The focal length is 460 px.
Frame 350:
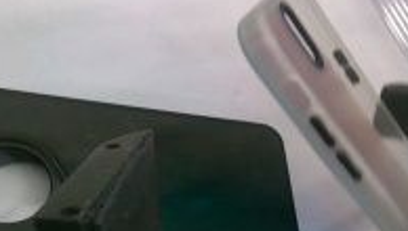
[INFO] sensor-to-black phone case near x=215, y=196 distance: 210mm
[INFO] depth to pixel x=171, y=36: 258mm
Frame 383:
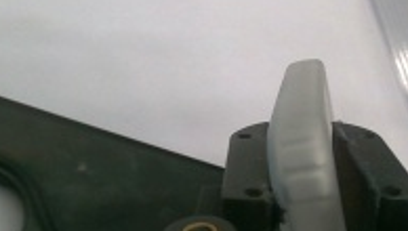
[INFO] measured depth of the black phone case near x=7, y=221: 152mm
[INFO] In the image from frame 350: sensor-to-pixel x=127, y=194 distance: 83mm
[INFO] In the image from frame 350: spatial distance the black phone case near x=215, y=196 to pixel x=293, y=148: 69mm
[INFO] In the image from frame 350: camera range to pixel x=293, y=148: 258mm
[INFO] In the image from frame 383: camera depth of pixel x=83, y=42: 200mm
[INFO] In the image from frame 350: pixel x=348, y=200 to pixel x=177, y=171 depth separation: 48mm
